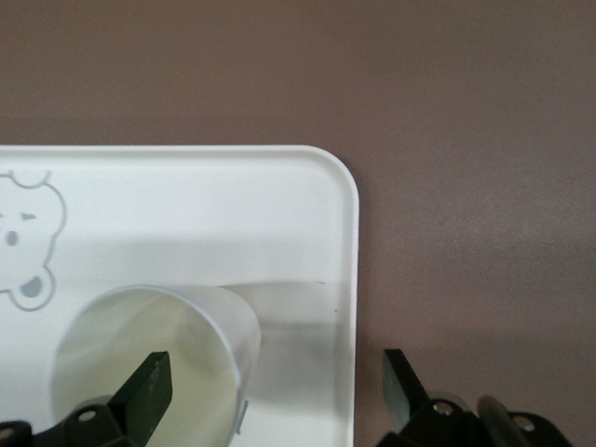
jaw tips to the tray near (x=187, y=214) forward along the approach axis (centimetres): 7
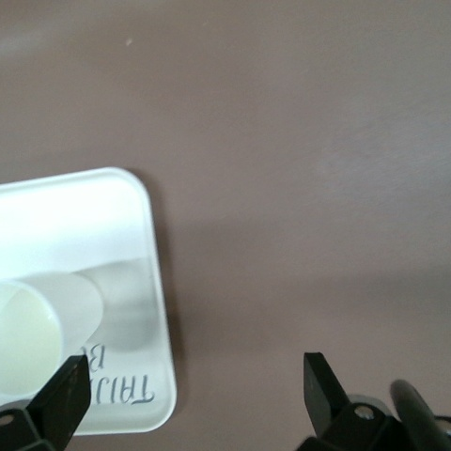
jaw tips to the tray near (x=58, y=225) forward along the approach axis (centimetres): 16
